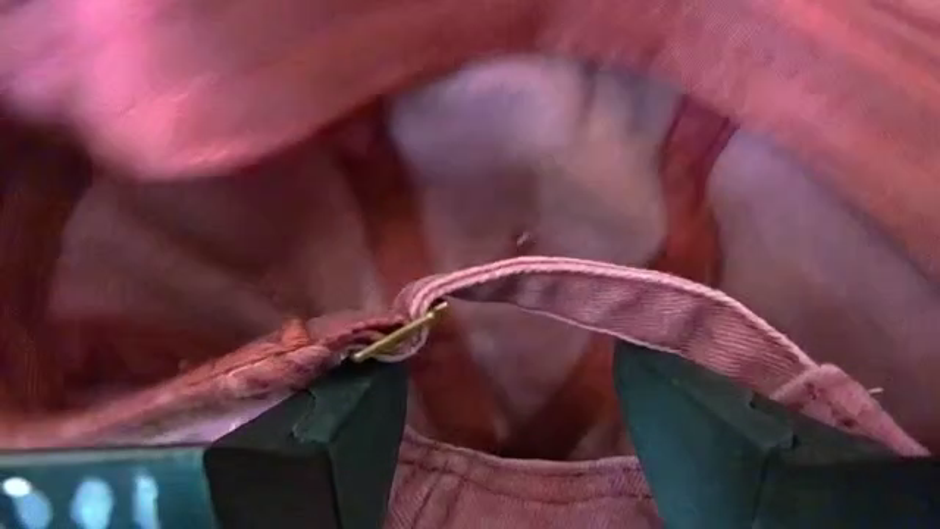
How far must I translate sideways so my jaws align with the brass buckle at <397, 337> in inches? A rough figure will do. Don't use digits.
Left by one inch.
